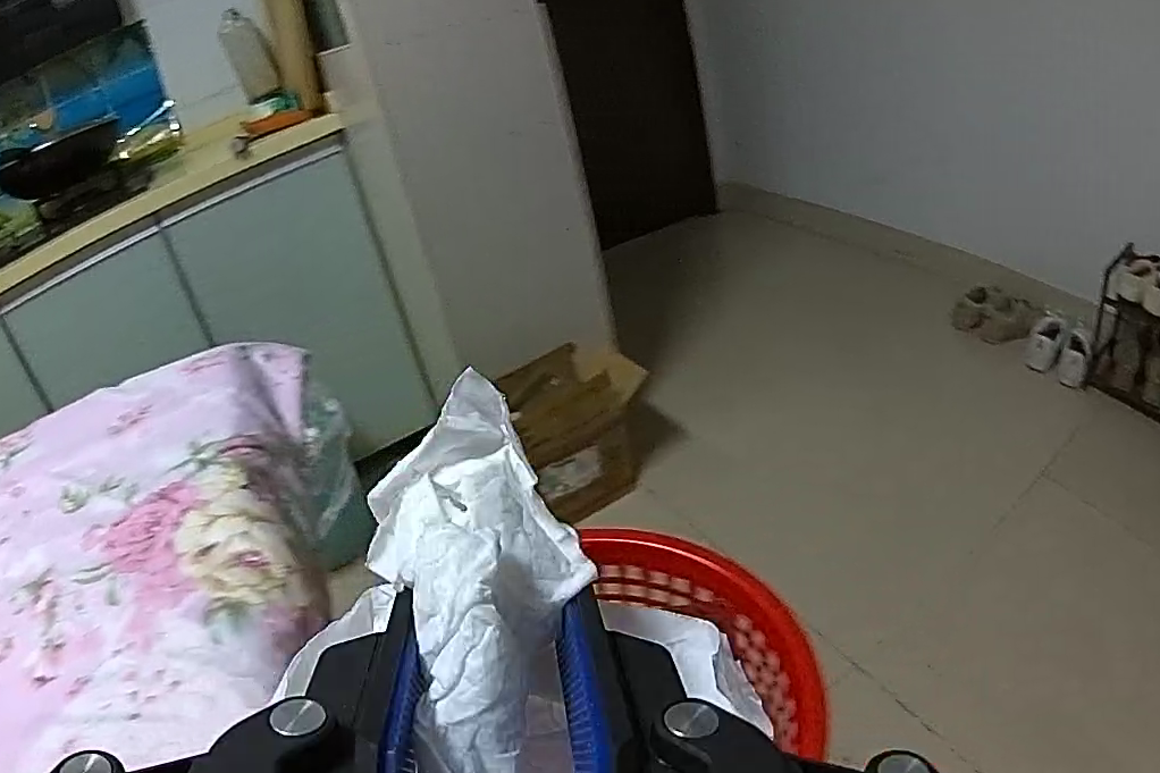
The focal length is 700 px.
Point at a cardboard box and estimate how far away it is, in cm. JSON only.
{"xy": [572, 397], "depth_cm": 120.8}
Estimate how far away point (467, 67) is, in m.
1.008
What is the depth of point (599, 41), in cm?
197.3
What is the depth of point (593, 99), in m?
2.059
